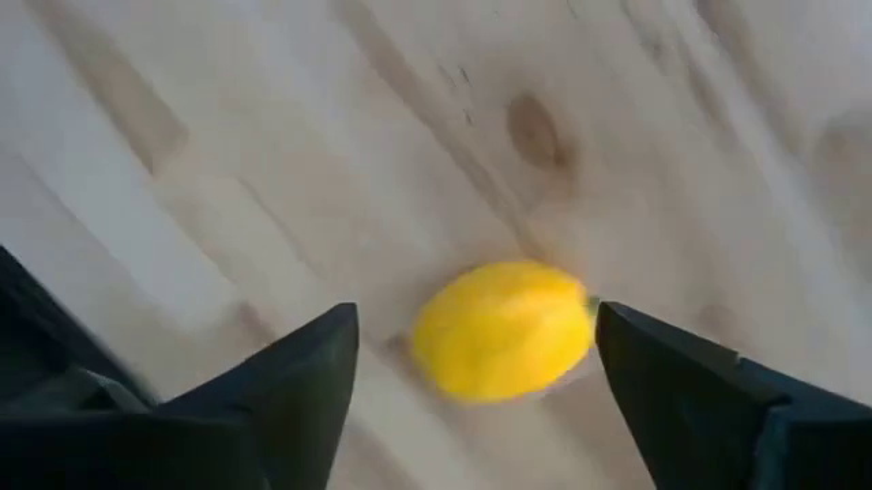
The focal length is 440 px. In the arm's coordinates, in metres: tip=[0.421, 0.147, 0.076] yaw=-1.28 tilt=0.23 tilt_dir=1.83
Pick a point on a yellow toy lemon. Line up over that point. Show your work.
Yellow toy lemon: pixel (504, 328)
Where the gripper would land: (513, 227)
Gap right in the image ≈ 0.002 m
Gap up in the image ≈ -0.022 m
Image right, in the arm's axes = (cos(yaw), sin(yaw)) = (cos(-1.28), sin(-1.28)) = (0.287, -0.958)
Image up, in the arm's axes = (-sin(yaw), cos(yaw)) = (0.958, 0.287)
Move = gap right × image right + gap up × image up = 0.002 × (0.287, -0.958) + (-0.022) × (0.958, 0.287) = (-0.021, -0.008) m
Goal = tip + move = (0.421, 0.147) + (-0.021, -0.008) = (0.400, 0.139) m
Distance to move = √((-0.021)² + (-0.008)²) = 0.022 m
Lined up before moving (within 0.02 m)? 0.022 ≥ 0.02, so no
